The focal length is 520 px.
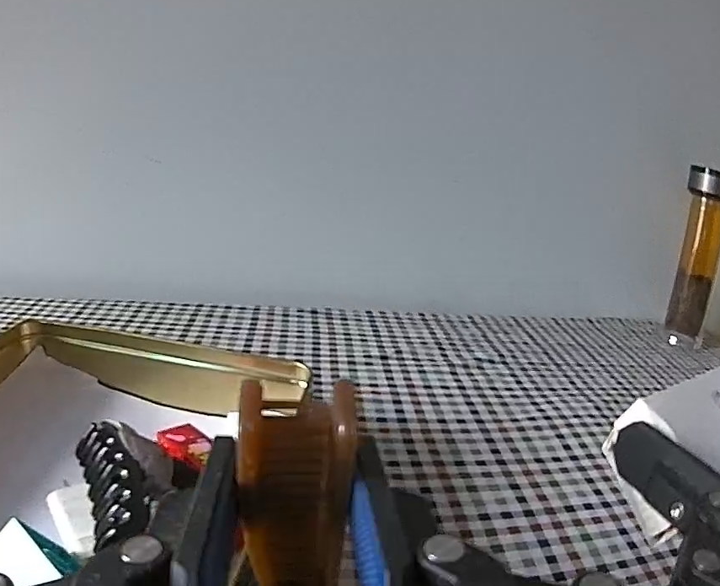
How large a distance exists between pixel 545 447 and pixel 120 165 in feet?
1.433

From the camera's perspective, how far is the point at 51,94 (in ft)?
1.344

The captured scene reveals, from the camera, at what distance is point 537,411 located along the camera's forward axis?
0.358 metres

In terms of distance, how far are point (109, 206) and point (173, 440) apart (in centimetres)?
32.7

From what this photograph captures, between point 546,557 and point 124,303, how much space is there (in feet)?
1.382

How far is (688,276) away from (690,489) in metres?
0.528

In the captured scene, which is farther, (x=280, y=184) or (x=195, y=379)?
(x=280, y=184)

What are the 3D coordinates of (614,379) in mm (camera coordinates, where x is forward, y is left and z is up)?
(431, -237, -75)

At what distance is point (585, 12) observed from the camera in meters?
0.474

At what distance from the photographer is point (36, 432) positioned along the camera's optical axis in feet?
0.776

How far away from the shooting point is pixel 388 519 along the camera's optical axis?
0.085 m

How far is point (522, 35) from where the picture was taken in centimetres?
47.3

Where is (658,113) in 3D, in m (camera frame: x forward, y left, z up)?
(0.525, -0.369, 0.219)

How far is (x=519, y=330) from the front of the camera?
520mm

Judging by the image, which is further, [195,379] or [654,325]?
[654,325]

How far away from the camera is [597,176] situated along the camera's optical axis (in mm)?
535

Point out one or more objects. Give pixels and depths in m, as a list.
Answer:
- black hair clip [117, 488]: 0.157 m
- amber comb [297, 488]: 0.107 m
- checkered tablecloth [475, 385]: 0.391 m

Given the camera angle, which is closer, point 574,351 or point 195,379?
point 195,379
